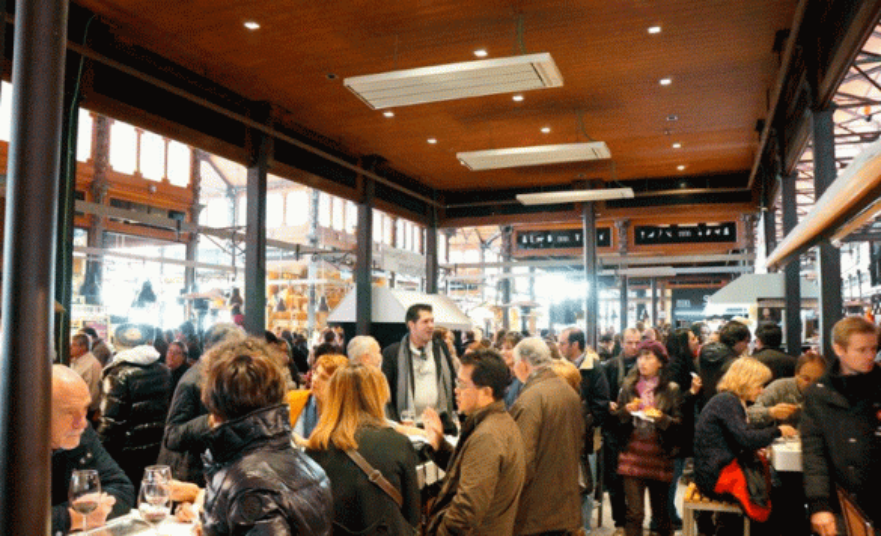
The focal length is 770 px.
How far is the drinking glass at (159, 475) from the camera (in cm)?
251.4
